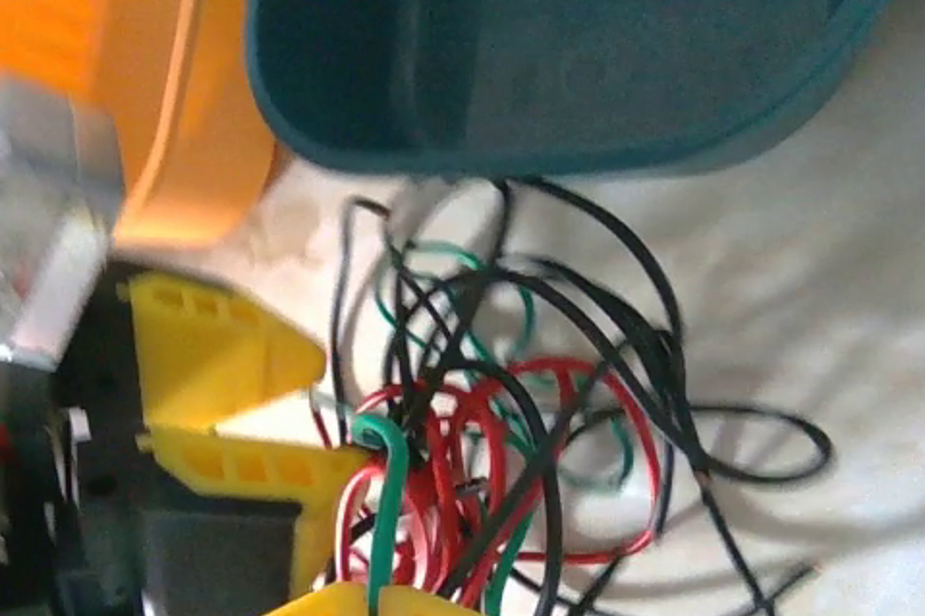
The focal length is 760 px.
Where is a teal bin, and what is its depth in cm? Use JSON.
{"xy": [454, 20], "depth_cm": 25.5}
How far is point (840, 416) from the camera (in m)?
0.190
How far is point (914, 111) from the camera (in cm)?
18.4
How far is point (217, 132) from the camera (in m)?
0.265
